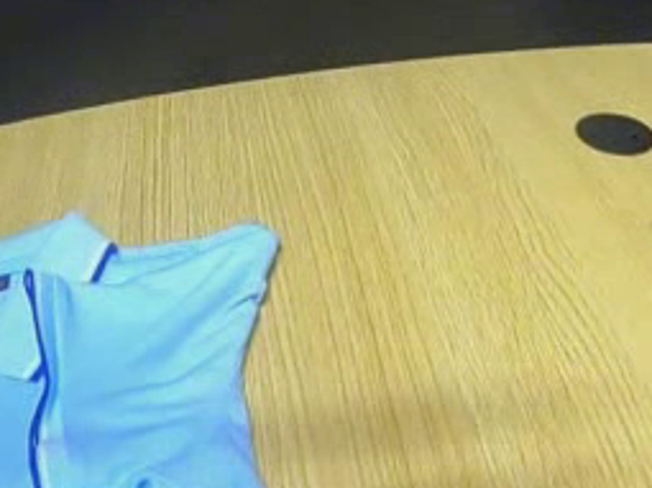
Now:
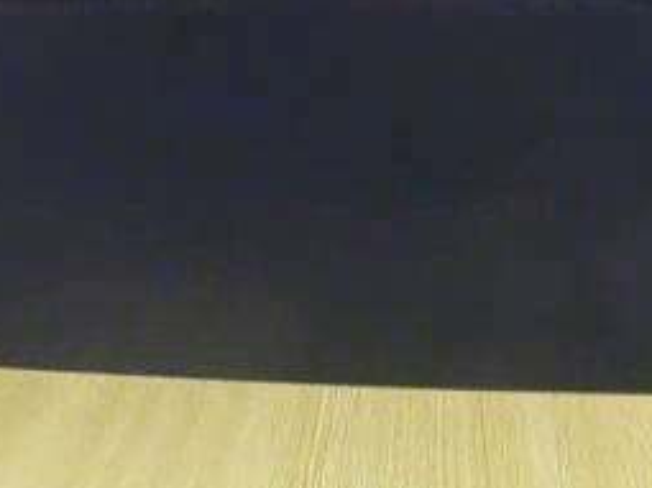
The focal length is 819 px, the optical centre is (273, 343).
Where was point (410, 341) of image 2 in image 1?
[221, 43]
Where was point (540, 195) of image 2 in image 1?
out of view
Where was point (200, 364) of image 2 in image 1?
[43, 105]
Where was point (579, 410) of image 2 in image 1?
[383, 81]
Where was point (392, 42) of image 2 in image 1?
out of view
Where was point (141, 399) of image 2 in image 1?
out of view
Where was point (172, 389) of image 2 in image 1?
[23, 134]
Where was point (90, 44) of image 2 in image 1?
out of view
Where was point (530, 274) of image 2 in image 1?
out of view
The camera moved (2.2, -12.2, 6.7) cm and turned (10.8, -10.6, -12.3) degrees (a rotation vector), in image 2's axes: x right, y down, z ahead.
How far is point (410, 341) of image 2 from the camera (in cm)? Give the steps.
Match in image 1: (221, 43)
Lens distortion: too large to triangulate
Estimated depth ~ 49.0 cm
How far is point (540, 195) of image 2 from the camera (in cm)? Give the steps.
Match in image 1: out of view, so can't triangulate
Estimated depth ~ 39.6 cm
